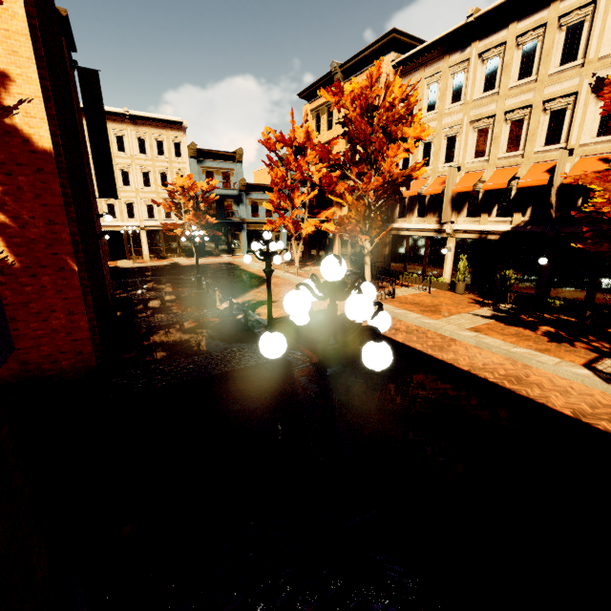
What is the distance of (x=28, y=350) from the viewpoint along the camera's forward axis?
7.79 meters

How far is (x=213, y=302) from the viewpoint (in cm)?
1553

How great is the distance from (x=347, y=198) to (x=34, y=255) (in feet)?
38.5

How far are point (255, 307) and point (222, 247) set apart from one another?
73.8ft

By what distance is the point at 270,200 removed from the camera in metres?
24.2

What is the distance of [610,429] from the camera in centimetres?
630

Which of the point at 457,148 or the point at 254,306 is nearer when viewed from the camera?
the point at 254,306

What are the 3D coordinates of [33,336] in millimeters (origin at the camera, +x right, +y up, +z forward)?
(-6911, -789, 7773)

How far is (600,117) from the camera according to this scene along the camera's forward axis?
11.9 m

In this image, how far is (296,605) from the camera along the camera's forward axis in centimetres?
330

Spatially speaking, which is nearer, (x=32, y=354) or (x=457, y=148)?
(x=32, y=354)

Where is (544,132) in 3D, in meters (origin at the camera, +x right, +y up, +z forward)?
(10.53, 7.63, 13.45)

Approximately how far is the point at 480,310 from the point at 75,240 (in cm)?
1536

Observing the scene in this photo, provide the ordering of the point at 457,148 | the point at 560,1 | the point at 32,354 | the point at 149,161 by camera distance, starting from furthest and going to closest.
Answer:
the point at 149,161
the point at 457,148
the point at 560,1
the point at 32,354

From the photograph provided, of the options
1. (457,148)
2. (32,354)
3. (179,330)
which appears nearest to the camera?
(32,354)

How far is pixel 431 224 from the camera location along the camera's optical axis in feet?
61.1

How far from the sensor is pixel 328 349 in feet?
9.73

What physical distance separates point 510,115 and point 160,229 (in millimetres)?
30205

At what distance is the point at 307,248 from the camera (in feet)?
101

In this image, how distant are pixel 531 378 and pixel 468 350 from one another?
1.98 meters

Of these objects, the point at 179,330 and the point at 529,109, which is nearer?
the point at 179,330

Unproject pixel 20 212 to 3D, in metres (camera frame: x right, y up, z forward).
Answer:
(-6.64, 2.17, 7.11)

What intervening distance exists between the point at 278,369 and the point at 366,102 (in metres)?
11.4
